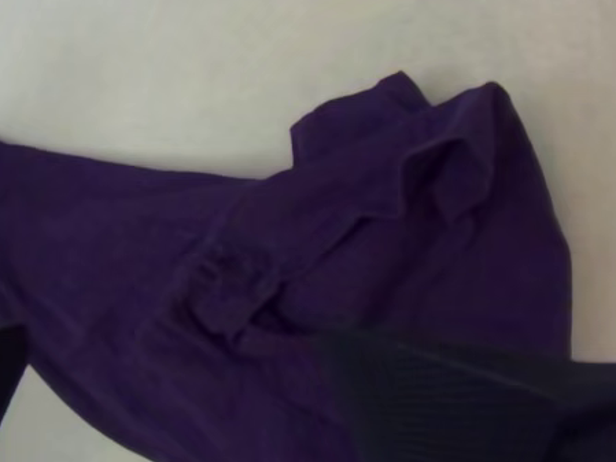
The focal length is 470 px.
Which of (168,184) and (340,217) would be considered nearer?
(340,217)

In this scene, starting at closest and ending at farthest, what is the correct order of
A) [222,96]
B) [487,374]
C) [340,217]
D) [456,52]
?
[487,374]
[340,217]
[456,52]
[222,96]

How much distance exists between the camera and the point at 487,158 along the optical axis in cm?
21.1

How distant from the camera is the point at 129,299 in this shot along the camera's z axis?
0.894ft

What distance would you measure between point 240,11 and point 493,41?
0.16 meters

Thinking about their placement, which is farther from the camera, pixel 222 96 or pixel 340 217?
pixel 222 96

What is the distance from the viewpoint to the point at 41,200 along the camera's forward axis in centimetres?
29.8

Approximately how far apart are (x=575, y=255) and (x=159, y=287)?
0.24m

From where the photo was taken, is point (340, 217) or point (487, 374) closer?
point (487, 374)

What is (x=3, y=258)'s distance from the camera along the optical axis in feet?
0.98

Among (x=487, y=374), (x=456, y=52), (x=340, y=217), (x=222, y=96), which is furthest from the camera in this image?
(x=222, y=96)

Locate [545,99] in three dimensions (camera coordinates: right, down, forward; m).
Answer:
(0.140, -0.070, 0.238)

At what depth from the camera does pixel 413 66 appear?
0.26 metres

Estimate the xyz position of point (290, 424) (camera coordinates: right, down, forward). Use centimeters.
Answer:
(-0.5, 10.0, 23.2)

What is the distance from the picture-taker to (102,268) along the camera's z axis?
27.7 centimetres

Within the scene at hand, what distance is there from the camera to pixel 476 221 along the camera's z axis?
225 millimetres

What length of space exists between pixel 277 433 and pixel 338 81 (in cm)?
19.8

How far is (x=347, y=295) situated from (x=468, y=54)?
6.02 inches

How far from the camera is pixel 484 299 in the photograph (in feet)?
0.72

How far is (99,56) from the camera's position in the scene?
310 millimetres

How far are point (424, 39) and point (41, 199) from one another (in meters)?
0.28

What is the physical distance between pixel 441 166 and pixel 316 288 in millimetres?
84

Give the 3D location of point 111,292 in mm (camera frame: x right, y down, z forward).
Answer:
(-121, 40, 276)
